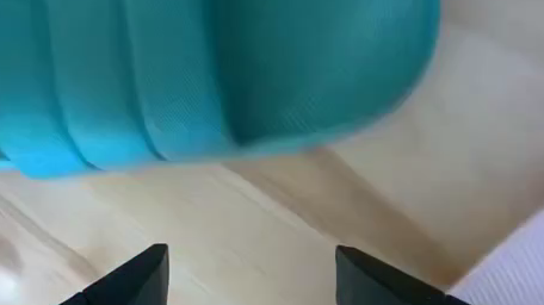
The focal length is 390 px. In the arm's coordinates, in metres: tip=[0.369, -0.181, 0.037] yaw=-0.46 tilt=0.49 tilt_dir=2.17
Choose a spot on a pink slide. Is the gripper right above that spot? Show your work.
Pink slide: at (543, 277)
Where the gripper would land: (303, 230)
Gap right in the image ≈ 0.077 m
Gap up in the image ≈ -0.007 m
Image right, in the arm's axes = (cos(yaw), sin(yaw)) = (cos(-0.46), sin(-0.46)) = (0.896, -0.444)
Image up, in the arm's axes = (-sin(yaw), cos(yaw)) = (0.444, 0.896)
Move = gap right * image right + gap up * image up = 0.077 * (0.896, -0.444) + (-0.007) * (0.444, 0.896) = (0.066, -0.040) m
New position = tip + move = (0.369, -0.181) + (0.066, -0.040) = (0.435, -0.221) m
Length of the move = sqrt(0.066^2 + (-0.040)^2) = 0.077 m
Lined up (within 0.02 m)? 0.077 >= 0.02, so no
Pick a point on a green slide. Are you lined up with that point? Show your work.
Green slide: at (148, 62)
Where the gripper would land: (303, 230)
Gap right in the image ≈ -0.035 m
Gap up in the image ≈ 0.059 m
Image right, in the arm's axes = (cos(yaw), sin(yaw)) = (cos(-0.46), sin(-0.46)) = (0.896, -0.444)
Image up, in the arm's axes = (-sin(yaw), cos(yaw)) = (0.444, 0.896)
Move = gap right * image right + gap up * image up = -0.035 * (0.896, -0.444) + 0.059 * (0.444, 0.896) = (-0.005, 0.068) m
New position = tip + move = (0.369, -0.181) + (-0.005, 0.068) = (0.364, -0.113) m
Length of the move = sqrt((-0.005)^2 + 0.068^2) = 0.068 m
Lined up (within 0.02 m)? 0.068 >= 0.02, so no
